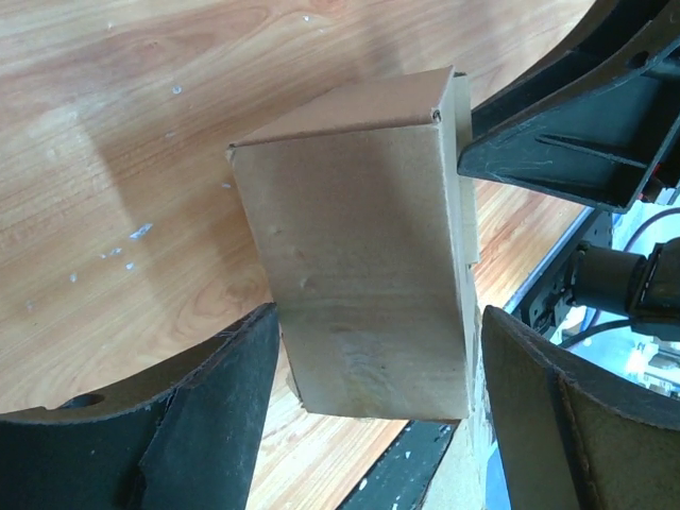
Input: how far behind pixel 190,51, depth-wise, is pixel 224,273? [mm]
Output: 28 millimetres.
Input: When you look at this photo, can you tell me which of the two, pixel 570,488 or pixel 17,90, is positioned farther away from the camera that took it?
Output: Pixel 17,90.
Input: Is pixel 105,33 more remote from the camera than pixel 528,395?
Output: Yes.
Input: Next, the distance between pixel 224,273 and pixel 323,61. [mm]
Output: 107 millimetres.
